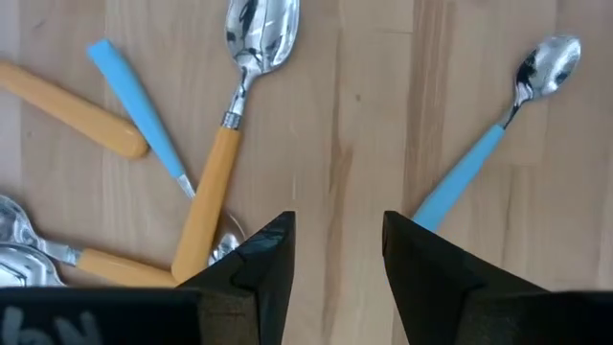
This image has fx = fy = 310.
Between the orange handle at (x=109, y=129) and the spoon at (x=548, y=66), my fingertips are closest to the orange handle.
